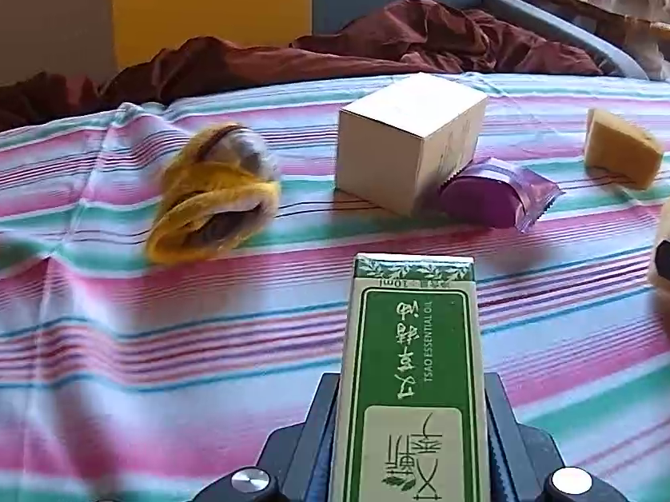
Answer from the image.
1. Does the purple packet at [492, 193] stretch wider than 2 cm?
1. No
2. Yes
2.
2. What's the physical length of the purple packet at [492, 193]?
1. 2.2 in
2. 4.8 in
1.
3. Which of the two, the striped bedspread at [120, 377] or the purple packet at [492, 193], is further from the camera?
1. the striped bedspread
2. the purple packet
2.
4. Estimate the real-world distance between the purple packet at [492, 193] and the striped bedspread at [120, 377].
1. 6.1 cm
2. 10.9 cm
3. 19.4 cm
3.
